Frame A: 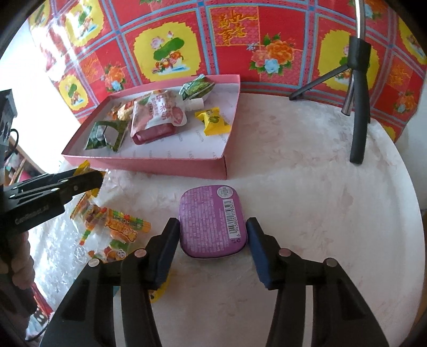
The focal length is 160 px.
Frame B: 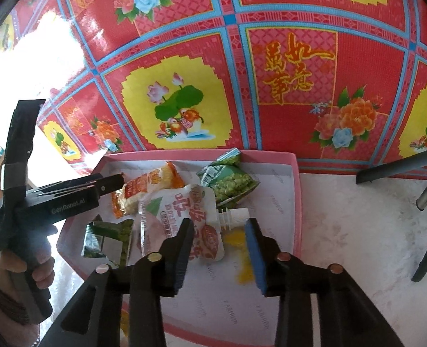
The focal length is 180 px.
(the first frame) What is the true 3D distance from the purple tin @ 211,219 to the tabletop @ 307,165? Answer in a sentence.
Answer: That's roughly 4.4 inches.
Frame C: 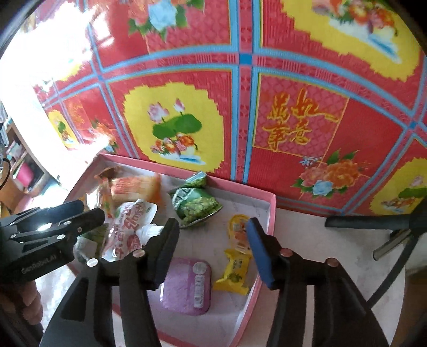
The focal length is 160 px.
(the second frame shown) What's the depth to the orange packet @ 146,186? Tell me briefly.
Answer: About 7.5 inches from the camera.
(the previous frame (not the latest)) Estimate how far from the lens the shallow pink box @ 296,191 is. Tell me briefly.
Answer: 5.4 inches or so.
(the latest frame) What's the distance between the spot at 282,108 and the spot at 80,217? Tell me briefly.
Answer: Close to 7.5 inches.
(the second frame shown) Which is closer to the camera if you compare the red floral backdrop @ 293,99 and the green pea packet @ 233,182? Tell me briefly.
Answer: The red floral backdrop, by the look of it.
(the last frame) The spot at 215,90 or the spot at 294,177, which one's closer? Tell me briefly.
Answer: The spot at 215,90, it seems.
